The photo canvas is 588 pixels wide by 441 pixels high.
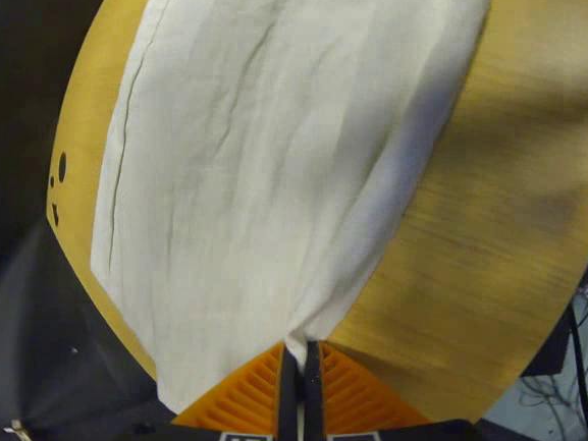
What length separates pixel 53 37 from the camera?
39.8cm

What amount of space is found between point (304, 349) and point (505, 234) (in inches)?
3.95

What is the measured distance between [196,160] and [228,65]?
0.071 m

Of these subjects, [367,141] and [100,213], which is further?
[100,213]

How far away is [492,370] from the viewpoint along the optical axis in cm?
10.4

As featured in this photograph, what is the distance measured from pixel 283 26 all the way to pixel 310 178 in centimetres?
10.1

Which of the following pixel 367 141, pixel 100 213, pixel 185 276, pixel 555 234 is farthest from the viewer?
pixel 100 213

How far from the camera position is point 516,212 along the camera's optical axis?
10.0 centimetres

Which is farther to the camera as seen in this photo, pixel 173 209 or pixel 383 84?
pixel 173 209

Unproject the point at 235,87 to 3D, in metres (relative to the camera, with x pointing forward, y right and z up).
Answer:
(0.174, -0.034, 0.088)

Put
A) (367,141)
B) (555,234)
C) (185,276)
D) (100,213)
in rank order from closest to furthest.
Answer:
(555,234) → (367,141) → (185,276) → (100,213)

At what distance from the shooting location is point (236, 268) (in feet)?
0.580

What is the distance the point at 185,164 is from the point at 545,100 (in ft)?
0.655

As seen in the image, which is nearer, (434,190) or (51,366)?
(434,190)

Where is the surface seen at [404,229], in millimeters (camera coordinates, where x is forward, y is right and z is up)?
(125, 44, -5)

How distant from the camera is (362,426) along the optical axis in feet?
0.251

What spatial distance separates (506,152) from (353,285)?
0.088 metres

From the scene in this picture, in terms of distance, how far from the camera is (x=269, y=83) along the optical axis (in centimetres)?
15.9

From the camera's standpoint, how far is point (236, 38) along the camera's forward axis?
0.565 feet

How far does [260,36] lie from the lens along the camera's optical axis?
0.528 feet

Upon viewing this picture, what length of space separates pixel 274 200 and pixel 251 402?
105 millimetres

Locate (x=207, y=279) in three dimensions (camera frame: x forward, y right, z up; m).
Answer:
(0.193, -0.053, -0.042)

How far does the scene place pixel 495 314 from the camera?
0.106 metres
